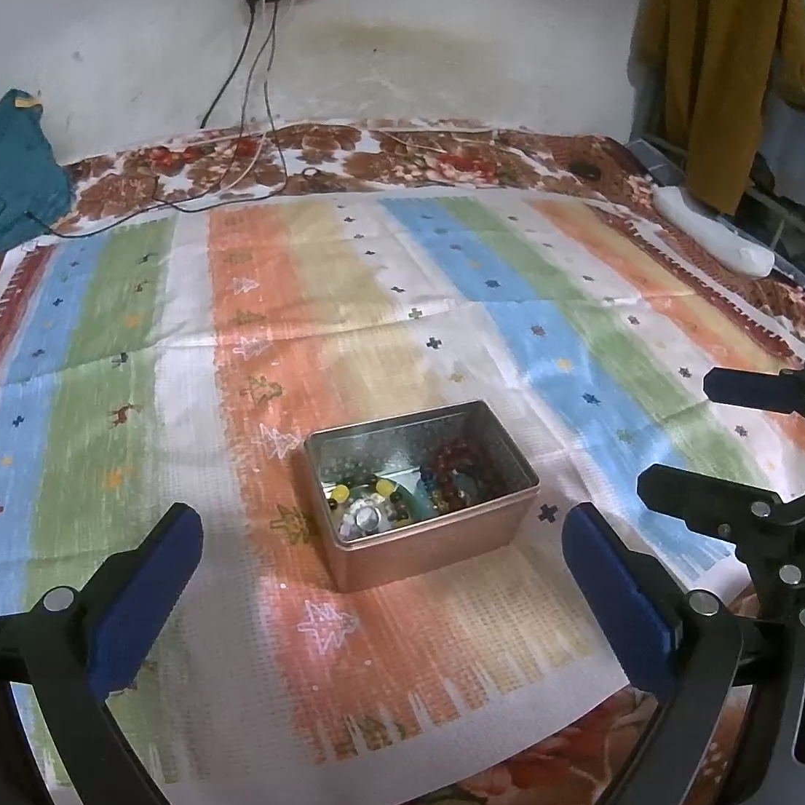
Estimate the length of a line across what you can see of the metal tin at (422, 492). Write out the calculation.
Physical size ≈ 11.0 cm
Edge pixels: (400, 417), (444, 565)
Size in the image = √((444 − 400)² + (565 − 417)²) = 154 px
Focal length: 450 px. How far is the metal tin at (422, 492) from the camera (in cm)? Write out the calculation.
Distance = focal length × physical size ÷ size in the image = 450 × 11.0 ÷ 154 = 32.1 cm
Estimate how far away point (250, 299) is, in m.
0.525
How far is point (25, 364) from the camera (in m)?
0.403
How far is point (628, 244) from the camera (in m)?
0.817
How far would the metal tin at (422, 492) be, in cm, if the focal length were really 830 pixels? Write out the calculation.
Distance = focal length × physical size ÷ size in the image = 830 × 11.0 ÷ 154 = 59.3 cm
